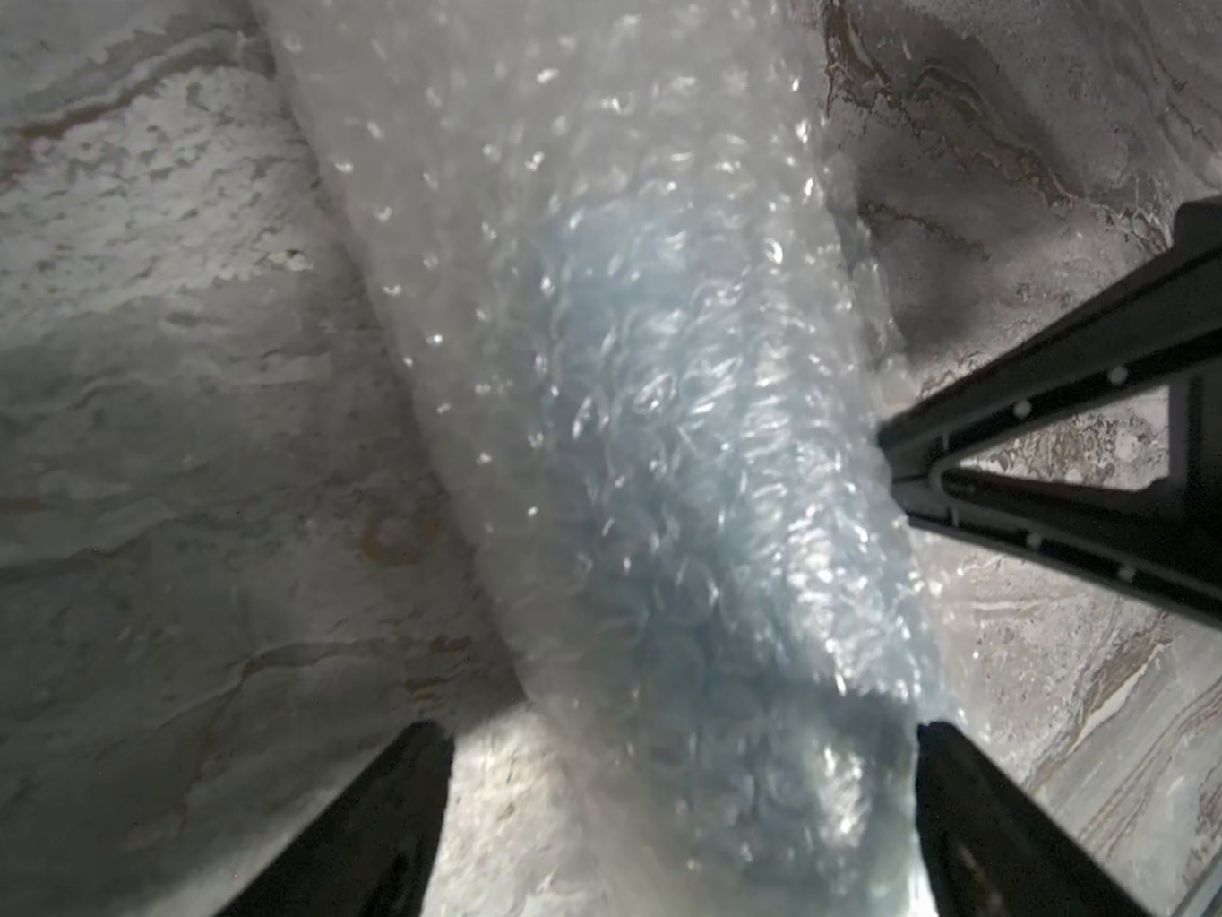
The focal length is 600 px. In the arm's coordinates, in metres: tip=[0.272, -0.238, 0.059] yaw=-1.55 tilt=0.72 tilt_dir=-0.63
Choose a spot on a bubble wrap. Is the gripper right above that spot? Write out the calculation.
Bubble wrap: at (556, 110)
Spot straight below the gripper: (589, 680)
Error right in the picture ≈ -0.022 m
Error up in the picture ≈ 0.096 m
Picture right, in the arm's axes = (cos(yaw), sin(yaw)) = (cos(-1.55), sin(-1.55)) = (0.021, -1.000)
Picture up, in the arm's axes = (-sin(yaw), cos(yaw)) = (1.000, 0.021)
Move = error right * picture right + error up * picture up = -0.022 * (0.021, -1.000) + 0.096 * (1.000, 0.021) = (0.096, 0.024) m
New position = tip + move = (0.272, -0.238) + (0.096, 0.024) = (0.368, -0.214) m
Length of the move = sqrt(0.096^2 + 0.024^2) = 0.099 m
Lined up (within 0.02 m)? 0.099 >= 0.02, so no
